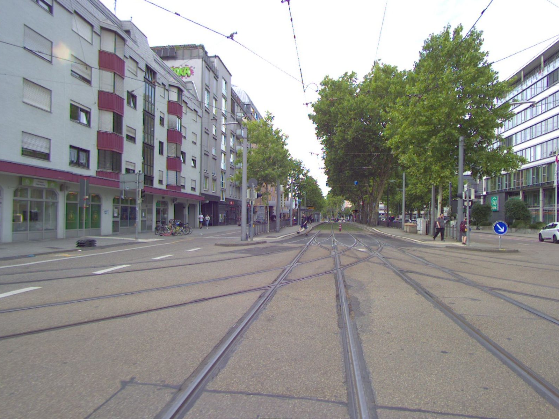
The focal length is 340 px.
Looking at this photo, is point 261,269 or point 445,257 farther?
point 445,257

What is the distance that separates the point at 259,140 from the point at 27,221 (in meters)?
16.1

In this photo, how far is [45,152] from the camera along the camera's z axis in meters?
19.9

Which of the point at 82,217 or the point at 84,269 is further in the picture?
the point at 82,217

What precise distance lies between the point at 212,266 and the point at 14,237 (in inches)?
576

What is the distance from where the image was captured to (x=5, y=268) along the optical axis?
819 centimetres

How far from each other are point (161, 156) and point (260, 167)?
12.1 metres

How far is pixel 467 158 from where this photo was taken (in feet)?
83.7

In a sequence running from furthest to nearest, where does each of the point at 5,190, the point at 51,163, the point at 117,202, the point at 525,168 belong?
the point at 525,168, the point at 117,202, the point at 51,163, the point at 5,190

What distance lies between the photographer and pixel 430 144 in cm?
2385

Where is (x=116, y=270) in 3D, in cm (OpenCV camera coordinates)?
(-403, 145, 842)

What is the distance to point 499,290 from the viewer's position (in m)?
7.16

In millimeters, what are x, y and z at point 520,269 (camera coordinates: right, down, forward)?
(6988, 1670, 10148)

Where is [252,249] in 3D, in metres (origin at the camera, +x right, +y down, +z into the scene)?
(-1.15, 1.60, 14.17)

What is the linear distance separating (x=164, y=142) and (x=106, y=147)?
9.32m

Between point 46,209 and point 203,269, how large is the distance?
55.2 ft

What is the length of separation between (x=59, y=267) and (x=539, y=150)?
63.4 meters

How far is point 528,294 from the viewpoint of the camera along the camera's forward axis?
6794 mm

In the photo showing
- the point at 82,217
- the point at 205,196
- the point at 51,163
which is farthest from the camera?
the point at 205,196

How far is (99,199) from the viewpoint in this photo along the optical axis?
2469 centimetres

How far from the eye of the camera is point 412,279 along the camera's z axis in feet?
26.5

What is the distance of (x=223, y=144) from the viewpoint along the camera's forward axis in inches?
2161

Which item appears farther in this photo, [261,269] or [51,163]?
[51,163]
